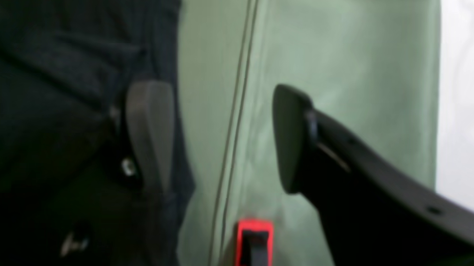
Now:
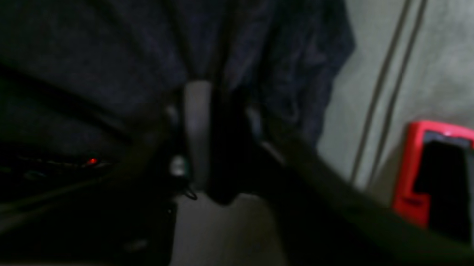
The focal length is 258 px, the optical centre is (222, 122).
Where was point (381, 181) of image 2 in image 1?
[226, 259]
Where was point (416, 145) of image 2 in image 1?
[240, 236]
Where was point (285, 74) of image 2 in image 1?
[150, 214]
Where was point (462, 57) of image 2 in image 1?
[263, 174]
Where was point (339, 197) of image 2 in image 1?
on the gripper
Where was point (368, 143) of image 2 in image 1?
[215, 236]
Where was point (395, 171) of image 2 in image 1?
[233, 251]
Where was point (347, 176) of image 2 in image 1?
[206, 259]
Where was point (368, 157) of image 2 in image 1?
[216, 245]
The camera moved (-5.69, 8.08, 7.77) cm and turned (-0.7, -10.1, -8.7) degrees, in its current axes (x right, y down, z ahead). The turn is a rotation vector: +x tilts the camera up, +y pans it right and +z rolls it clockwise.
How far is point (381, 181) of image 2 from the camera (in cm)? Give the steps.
Match in image 1: (226, 259)
Lens distortion: small
Corrected for the turn = (226, 259) rotated by (0.7, 10.1, 8.7) degrees = (251, 259)
Shift in x = 251 - 381 = -130 px
Pixels from centre = 251 - 222 = 29 px
Depth = (focal length * move right - pixels from centre * move ahead) / shift = (258 * (-5.69) - 29 * 7.77) / (-130) = (-1468.02 - 225.33) / (-130) = -1693.35 / (-130) = 13.0 cm
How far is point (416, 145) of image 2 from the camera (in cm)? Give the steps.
Match in image 1: (240, 236)
Lens distortion: small
Corrected for the turn = (240, 236) rotated by (0.7, 10.1, 8.7) degrees = (269, 240)
Shift in x = 269 - 416 = -147 px
Pixels from centre = 269 - 222 = 47 px
Depth = (focal length * move right - pixels from centre * move ahead) / shift = (258 * (-5.69) - 47 * 7.77) / (-147) = (-1468.02 - 365.19) / (-147) = -1833.21 / (-147) = 12.5 cm
